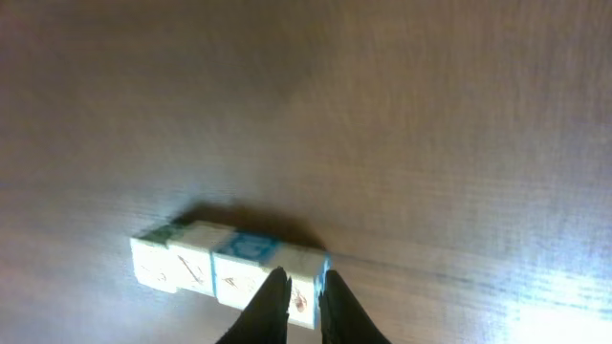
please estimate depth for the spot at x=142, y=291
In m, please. 0.248 m
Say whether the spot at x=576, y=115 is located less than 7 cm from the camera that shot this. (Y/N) N
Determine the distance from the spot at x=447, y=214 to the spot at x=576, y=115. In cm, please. 6.7 cm
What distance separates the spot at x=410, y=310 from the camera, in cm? 17.4 cm
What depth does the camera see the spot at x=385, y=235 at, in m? 0.168 m
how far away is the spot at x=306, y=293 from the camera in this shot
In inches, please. 6.1 in
